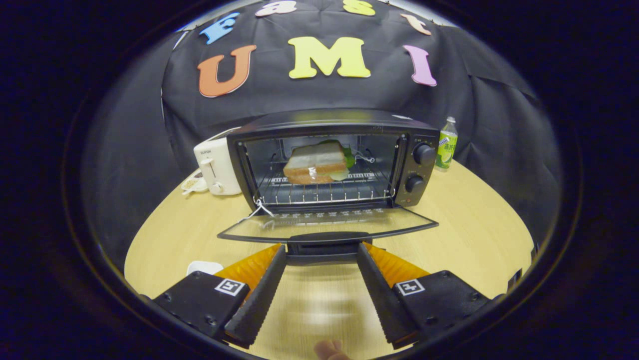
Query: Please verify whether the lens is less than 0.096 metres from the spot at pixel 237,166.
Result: No
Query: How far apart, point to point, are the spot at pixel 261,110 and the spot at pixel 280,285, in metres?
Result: 0.674 metres
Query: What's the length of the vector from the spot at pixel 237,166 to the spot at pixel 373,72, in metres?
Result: 0.696 metres
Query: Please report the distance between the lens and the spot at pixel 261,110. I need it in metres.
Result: 0.569 metres
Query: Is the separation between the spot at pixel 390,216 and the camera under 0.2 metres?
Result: No
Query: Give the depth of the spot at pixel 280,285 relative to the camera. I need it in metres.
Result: 0.163 metres
